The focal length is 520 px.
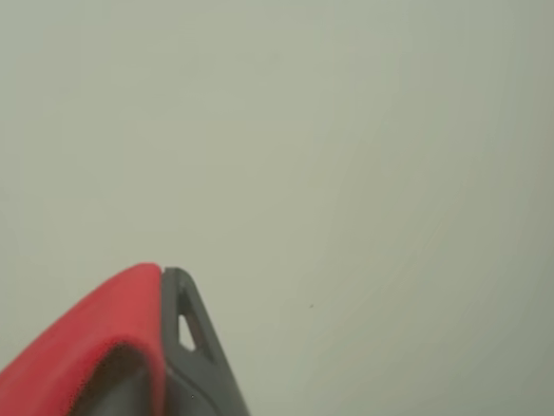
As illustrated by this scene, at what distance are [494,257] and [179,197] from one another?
14.35 inches

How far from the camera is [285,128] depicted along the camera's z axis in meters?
0.532

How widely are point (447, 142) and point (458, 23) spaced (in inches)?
4.45

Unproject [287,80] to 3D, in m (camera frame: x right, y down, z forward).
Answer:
(0.007, -0.122, 0.523)

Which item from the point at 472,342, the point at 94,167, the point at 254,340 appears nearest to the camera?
the point at 94,167

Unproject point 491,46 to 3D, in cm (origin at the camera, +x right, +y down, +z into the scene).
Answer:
(20.6, -15.6, 56.7)

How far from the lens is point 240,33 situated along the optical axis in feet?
1.639

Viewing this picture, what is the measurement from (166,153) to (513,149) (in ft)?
1.207

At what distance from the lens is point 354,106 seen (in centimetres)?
54.7

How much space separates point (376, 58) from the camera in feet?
1.779

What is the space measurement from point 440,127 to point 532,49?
0.374 feet

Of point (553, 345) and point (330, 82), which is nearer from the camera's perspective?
point (330, 82)

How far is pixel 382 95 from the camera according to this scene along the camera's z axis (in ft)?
1.811

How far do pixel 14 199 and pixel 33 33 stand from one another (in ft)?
0.504

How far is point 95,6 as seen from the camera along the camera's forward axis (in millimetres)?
457

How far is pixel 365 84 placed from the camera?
0.545m

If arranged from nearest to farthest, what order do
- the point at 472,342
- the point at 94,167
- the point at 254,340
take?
1. the point at 94,167
2. the point at 254,340
3. the point at 472,342

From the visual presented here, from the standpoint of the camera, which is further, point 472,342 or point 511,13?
point 472,342

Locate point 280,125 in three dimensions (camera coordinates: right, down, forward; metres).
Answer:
(0.001, -0.081, 0.529)

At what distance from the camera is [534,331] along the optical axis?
66.3 centimetres

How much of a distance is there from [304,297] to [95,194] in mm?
252

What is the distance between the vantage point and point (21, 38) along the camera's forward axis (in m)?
0.446

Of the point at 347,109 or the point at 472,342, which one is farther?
the point at 472,342
